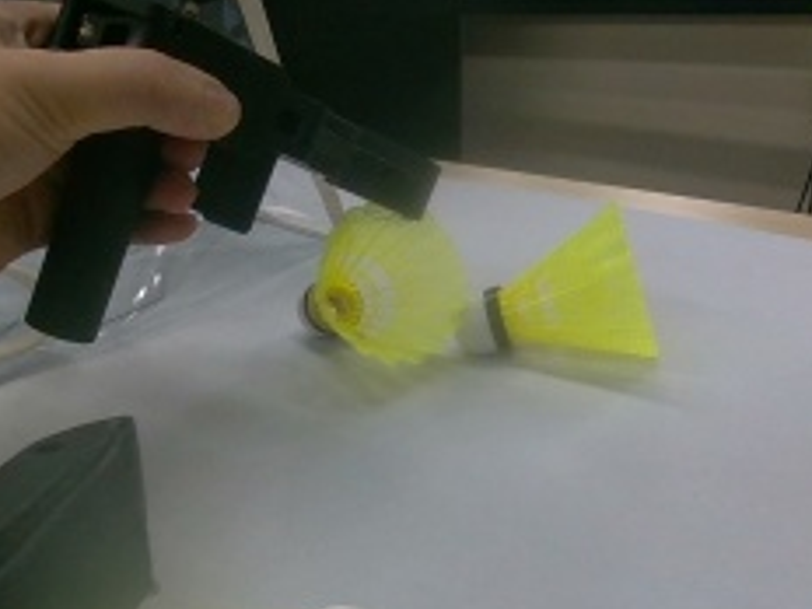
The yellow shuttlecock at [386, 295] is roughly 59 mm across.
